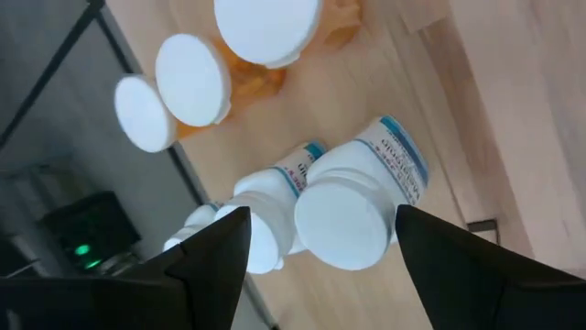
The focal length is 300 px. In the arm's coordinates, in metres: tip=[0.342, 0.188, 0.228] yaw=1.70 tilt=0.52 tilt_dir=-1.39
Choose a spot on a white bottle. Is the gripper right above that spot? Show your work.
White bottle: at (344, 233)
Where the gripper would land: (335, 206)
Error right in the image ~ 0.005 m
Error up in the image ~ -0.011 m
Image right, in the arm's axes = (cos(yaw), sin(yaw)) = (cos(1.70), sin(1.70)) = (-0.129, 0.992)
Image up, in the arm's axes = (-sin(yaw), cos(yaw)) = (-0.992, -0.129)
Move = error right * image right + error up * image up = 0.005 * (-0.129, 0.992) + (-0.011) * (-0.992, -0.129) = (0.010, 0.006) m
Goal = tip + move = (0.342, 0.188) + (0.010, 0.006) = (0.352, 0.194) m
Distance to move = sqrt(0.010**2 + 0.006**2) = 0.012 m
Lined up (within 0.02 m)? 0.012 < 0.02, so yes
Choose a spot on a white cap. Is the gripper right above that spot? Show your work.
White cap: at (192, 73)
Where the gripper would land: (335, 206)
Error right in the image ~ -0.081 m
Error up in the image ~ 0.049 m
Image right, in the arm's axes = (cos(yaw), sin(yaw)) = (cos(1.70), sin(1.70)) = (-0.129, 0.992)
Image up, in the arm's axes = (-sin(yaw), cos(yaw)) = (-0.992, -0.129)
Move = error right * image right + error up * image up = -0.081 * (-0.129, 0.992) + 0.049 * (-0.992, -0.129) = (-0.038, -0.087) m
Goal = tip + move = (0.342, 0.188) + (-0.038, -0.087) = (0.304, 0.101) m
Distance to move = sqrt((-0.038)**2 + (-0.087)**2) = 0.095 m
Lined up (within 0.02 m)? 0.095 >= 0.02, so no
